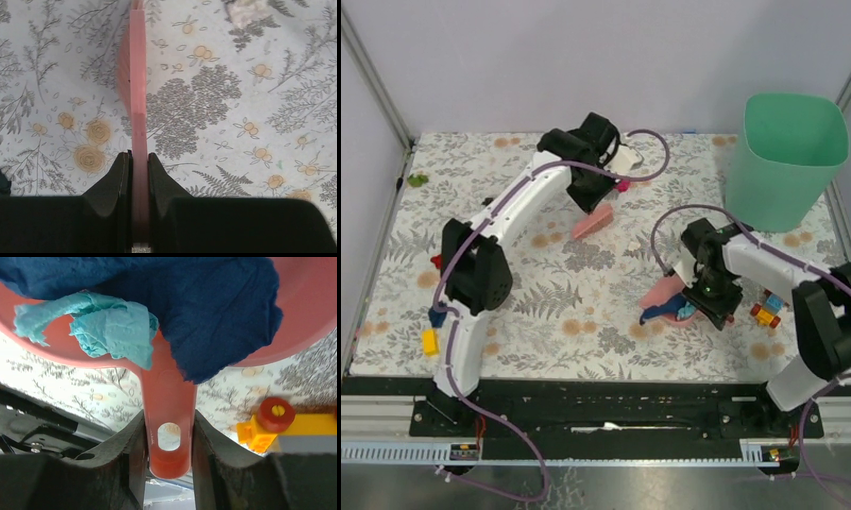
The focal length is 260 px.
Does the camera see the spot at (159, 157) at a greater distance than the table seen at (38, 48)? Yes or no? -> Yes
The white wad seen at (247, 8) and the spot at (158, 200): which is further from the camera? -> The white wad seen at (247, 8)
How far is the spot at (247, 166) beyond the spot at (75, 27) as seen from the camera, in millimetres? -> Around 64 mm
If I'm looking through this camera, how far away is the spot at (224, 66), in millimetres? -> Around 255 mm
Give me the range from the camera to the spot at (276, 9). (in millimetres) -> Around 232 mm
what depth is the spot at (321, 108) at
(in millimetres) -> Around 272 mm
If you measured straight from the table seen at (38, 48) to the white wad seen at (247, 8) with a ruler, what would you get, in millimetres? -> Around 203 mm
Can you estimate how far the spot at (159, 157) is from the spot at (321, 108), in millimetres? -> Around 175 mm
